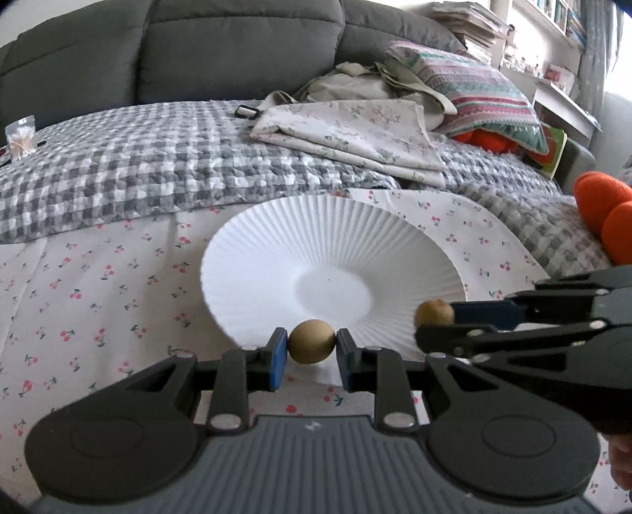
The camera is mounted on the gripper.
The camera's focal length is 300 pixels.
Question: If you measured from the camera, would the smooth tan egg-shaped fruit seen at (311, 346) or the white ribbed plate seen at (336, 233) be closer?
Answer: the smooth tan egg-shaped fruit

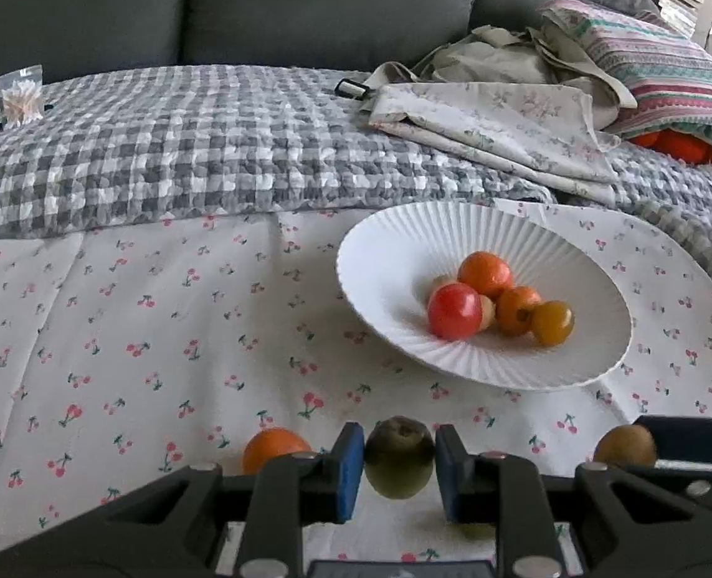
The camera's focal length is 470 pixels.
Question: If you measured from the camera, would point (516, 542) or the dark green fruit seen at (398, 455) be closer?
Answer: point (516, 542)

